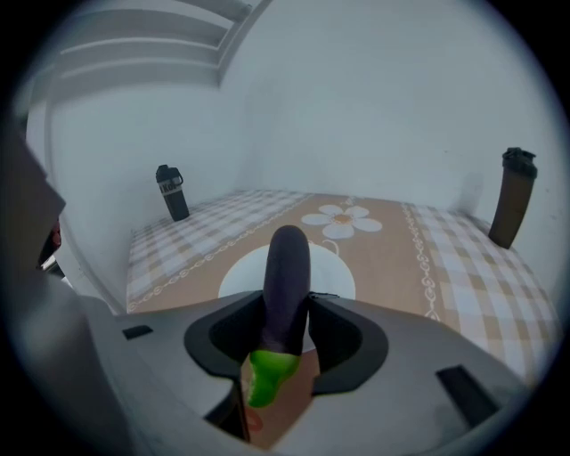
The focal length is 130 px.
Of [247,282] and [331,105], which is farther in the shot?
[331,105]

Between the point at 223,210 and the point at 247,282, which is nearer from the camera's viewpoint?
the point at 247,282

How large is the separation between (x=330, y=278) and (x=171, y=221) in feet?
2.011

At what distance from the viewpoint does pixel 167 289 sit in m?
0.160

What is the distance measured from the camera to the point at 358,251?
205 millimetres

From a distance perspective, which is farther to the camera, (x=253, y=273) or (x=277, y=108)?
(x=277, y=108)

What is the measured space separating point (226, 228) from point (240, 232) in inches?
2.32

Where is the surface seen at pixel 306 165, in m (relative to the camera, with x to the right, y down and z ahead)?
(0.086, -0.248, 0.523)

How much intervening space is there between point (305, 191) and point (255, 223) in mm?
321

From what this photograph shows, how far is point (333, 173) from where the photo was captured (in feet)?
1.558

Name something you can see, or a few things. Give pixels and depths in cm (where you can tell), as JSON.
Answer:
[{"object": "pale band", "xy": [172, 191]}, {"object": "tabletop", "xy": [463, 266]}, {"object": "eggplant", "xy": [288, 266], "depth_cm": 10.4}, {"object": "taller dark bottle", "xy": [516, 197]}, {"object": "white plate", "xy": [238, 278], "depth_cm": 16.4}, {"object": "printed daisy", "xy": [340, 219], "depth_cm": 31.1}]

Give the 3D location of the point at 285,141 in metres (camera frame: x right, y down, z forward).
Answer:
(-0.002, -0.364, 0.527)

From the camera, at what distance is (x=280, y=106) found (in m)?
0.462

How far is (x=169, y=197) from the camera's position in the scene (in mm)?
398

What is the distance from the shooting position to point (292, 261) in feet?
0.351

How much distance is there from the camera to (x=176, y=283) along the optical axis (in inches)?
6.72

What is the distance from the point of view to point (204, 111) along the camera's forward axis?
57.2 centimetres

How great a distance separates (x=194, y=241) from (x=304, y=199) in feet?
1.223
